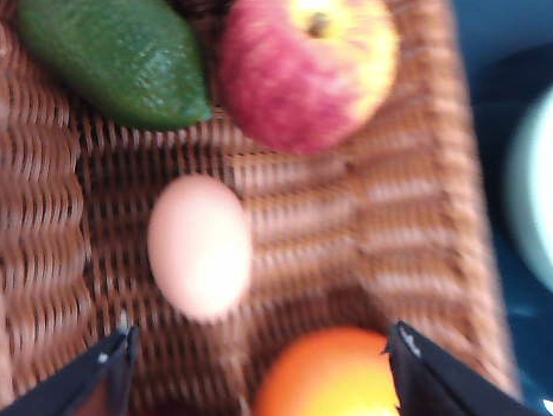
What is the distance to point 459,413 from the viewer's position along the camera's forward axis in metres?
0.09

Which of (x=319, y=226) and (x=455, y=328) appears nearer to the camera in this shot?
(x=455, y=328)

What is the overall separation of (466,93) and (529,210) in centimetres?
8.3

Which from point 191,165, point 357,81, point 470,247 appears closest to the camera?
point 357,81

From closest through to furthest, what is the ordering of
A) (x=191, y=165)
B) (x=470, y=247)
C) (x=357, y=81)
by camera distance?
(x=357, y=81) → (x=470, y=247) → (x=191, y=165)

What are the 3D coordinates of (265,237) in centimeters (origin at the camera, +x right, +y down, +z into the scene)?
(-0.5, 1.4, 25.8)

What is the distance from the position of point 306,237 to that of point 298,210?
0.01m

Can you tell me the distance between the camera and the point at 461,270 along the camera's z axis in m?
0.23

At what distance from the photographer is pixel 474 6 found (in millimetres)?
303

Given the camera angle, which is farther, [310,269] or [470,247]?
[310,269]

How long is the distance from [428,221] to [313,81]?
0.276 feet

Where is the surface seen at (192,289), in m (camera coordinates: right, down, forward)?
(-0.033, 0.032, 0.211)

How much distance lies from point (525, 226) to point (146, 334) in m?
0.18

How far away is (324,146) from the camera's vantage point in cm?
22.8

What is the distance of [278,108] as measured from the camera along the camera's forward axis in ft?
0.67

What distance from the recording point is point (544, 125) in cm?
24.7

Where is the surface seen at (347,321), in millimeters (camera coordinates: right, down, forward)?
(35, 56, 265)

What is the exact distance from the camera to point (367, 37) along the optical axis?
0.20m

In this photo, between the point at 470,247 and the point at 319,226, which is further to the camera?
the point at 319,226

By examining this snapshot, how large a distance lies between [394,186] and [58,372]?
0.18 metres

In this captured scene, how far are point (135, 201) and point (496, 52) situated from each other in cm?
21.3

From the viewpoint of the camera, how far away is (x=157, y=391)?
0.24m

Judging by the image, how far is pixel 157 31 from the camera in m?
0.20
